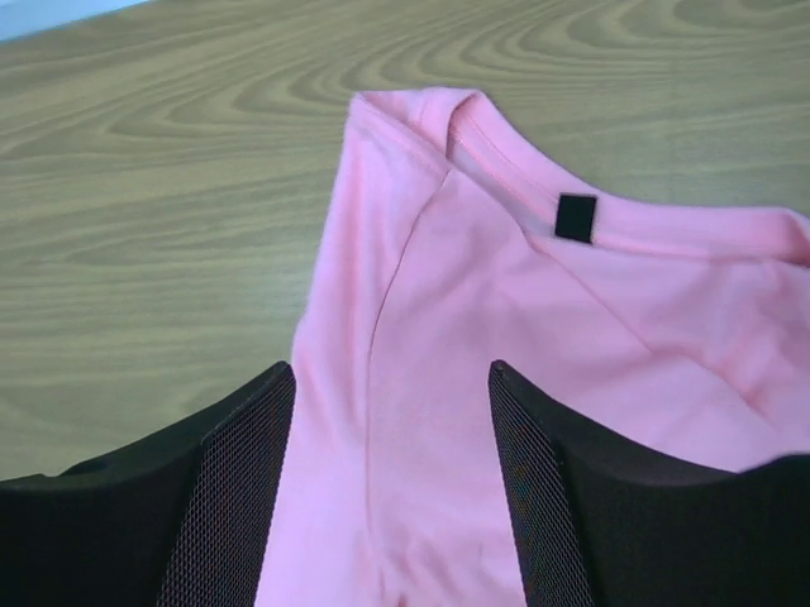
the small black tag physical width:
1.5 cm.
true distance the small black tag at (x=575, y=209) to the pink cloth at (x=665, y=328):
6.4 cm.
